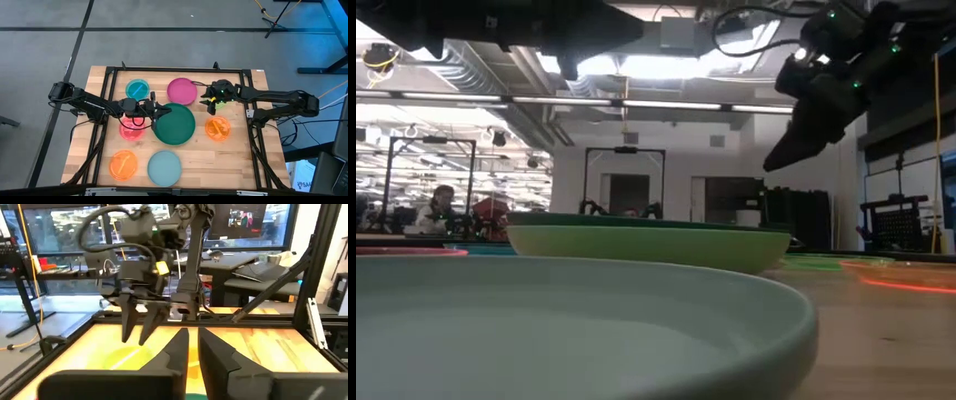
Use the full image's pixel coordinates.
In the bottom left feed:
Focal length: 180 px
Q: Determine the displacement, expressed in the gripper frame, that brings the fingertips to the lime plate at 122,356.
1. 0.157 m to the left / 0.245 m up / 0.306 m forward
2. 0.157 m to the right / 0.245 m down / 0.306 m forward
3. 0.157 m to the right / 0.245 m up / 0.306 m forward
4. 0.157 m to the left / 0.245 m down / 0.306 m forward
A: 4
